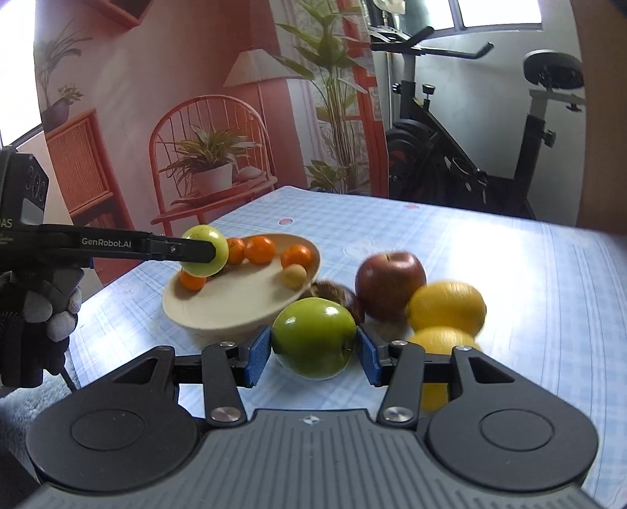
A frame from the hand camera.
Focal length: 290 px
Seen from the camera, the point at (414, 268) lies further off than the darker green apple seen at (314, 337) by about five inches.
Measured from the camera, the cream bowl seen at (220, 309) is twelve inches away.
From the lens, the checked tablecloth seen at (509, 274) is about eleven inches away.
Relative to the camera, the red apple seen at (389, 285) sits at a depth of nine inches.
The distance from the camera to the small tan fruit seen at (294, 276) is twelve inches.
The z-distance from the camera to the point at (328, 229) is eighteen inches.
